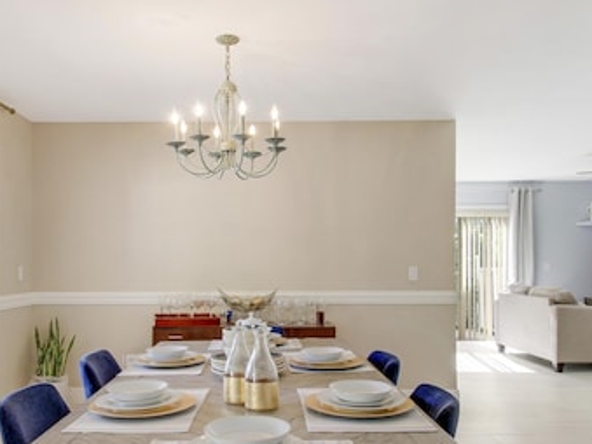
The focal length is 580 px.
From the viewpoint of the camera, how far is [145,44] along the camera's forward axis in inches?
122

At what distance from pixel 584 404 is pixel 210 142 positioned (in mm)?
3802

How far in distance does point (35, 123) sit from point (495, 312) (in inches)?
240

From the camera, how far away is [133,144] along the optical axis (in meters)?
4.72

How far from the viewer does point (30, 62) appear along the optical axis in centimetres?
329

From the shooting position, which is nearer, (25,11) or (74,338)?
(25,11)

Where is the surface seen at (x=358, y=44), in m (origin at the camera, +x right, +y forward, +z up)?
(0.32, 3.21, 0.93)

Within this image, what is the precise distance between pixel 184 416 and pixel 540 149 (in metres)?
5.70

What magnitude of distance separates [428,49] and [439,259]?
1.99 m

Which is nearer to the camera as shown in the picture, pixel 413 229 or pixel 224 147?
pixel 224 147

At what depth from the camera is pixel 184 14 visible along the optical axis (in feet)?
9.07

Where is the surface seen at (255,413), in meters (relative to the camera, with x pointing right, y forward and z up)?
(-0.12, 1.61, -0.55)

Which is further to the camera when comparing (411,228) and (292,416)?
(411,228)

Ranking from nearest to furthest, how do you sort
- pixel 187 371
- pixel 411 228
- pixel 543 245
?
pixel 187 371 → pixel 411 228 → pixel 543 245

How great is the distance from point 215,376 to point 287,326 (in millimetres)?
2306

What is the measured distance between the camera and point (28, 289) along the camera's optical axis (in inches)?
176

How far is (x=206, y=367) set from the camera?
2286mm

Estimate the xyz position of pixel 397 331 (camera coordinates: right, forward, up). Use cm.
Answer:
(82, 477, -91)

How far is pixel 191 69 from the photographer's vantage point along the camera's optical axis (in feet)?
11.5

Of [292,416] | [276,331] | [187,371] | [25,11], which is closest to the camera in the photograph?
[292,416]

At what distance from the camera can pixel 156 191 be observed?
470cm

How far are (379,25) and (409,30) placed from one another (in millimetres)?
178

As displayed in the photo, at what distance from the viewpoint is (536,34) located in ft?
10.4
